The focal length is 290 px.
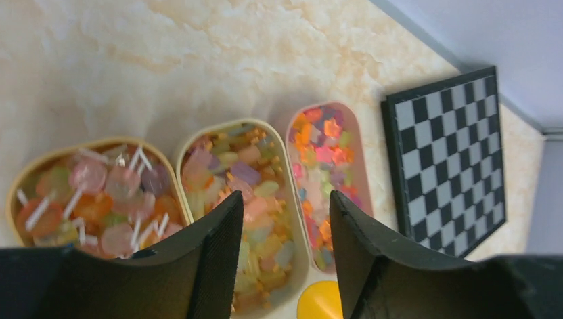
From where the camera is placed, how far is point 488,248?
59.7 cm

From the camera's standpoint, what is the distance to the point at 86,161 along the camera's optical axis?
20.1cm

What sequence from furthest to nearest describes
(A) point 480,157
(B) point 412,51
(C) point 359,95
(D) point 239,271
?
(A) point 480,157 → (B) point 412,51 → (C) point 359,95 → (D) point 239,271

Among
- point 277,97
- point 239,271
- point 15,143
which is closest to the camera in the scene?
point 15,143

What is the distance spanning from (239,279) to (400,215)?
0.26 meters

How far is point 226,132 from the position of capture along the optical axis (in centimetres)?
25.5

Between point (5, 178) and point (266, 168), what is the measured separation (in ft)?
0.65

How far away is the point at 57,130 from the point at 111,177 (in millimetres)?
62

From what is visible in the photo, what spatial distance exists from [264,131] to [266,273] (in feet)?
0.48

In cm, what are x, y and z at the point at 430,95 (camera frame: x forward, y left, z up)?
(42.9, -22.1, 9.6)

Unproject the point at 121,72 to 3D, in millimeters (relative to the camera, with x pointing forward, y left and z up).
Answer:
(243, 133, 72)

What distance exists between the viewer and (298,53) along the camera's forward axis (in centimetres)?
33.1

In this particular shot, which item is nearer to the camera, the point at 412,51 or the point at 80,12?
the point at 80,12

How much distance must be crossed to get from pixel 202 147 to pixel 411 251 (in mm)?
200

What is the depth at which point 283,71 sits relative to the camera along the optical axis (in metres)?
0.32

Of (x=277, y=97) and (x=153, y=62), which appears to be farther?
(x=277, y=97)

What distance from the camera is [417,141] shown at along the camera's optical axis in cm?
41.9

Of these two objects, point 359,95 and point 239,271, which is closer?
point 239,271

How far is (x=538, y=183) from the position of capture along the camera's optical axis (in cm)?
75.3

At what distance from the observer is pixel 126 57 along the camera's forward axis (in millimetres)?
244

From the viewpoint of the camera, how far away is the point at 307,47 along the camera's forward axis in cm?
33.7

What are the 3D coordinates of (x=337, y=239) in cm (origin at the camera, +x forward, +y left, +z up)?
(12.3, -2.4, -3.4)

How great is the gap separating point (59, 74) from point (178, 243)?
21.6 centimetres
